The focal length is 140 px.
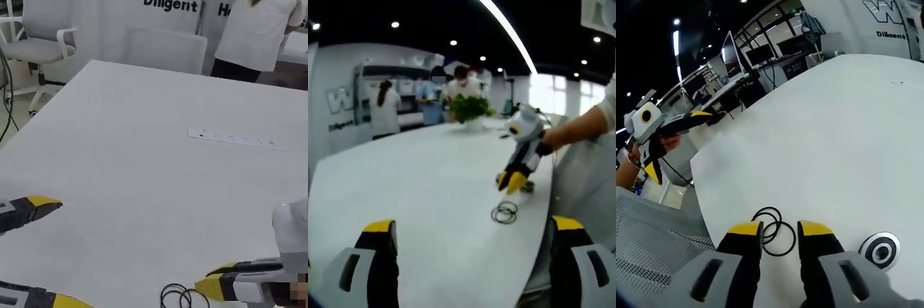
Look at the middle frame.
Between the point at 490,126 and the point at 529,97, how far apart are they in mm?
4375

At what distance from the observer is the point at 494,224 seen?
230 mm

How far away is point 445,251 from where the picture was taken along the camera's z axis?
0.177m

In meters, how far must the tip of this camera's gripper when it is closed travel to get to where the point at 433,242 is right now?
0.135

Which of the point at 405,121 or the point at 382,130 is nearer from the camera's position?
the point at 382,130

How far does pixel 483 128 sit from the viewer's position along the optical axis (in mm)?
1211

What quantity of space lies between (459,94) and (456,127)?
36.0 cm

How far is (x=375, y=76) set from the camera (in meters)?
1.951

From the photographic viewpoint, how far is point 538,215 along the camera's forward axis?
0.235 meters

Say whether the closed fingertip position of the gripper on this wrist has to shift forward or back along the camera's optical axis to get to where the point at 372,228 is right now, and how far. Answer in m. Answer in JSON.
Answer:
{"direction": "back", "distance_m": 0.041}

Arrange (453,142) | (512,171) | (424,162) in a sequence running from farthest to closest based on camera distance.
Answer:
(453,142) → (424,162) → (512,171)

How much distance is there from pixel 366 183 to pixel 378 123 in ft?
5.279

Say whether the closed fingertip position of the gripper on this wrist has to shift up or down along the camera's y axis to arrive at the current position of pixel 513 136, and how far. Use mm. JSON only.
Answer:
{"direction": "up", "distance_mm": 104}

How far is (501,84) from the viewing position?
15.707ft

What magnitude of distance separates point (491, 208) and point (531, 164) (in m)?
0.125

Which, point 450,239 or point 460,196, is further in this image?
point 460,196

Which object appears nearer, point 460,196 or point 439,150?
point 460,196

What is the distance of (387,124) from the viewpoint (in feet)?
5.552

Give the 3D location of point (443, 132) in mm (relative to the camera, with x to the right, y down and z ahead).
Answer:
(-154, -174, 1092)

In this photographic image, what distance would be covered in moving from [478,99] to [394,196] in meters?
0.903

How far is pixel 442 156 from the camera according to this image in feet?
1.889

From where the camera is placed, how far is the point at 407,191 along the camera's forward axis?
338mm

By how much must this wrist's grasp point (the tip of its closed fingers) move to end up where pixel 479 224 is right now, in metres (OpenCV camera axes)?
(0.021, 0.073, 0.119)

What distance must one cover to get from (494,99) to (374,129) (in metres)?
4.671

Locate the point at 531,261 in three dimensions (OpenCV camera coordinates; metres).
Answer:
(0.104, 0.167, 0.142)

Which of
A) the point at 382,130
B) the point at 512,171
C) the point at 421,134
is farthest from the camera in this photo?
the point at 382,130

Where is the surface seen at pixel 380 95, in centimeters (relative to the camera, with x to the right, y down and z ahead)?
(-114.1, -81.8, 153.7)
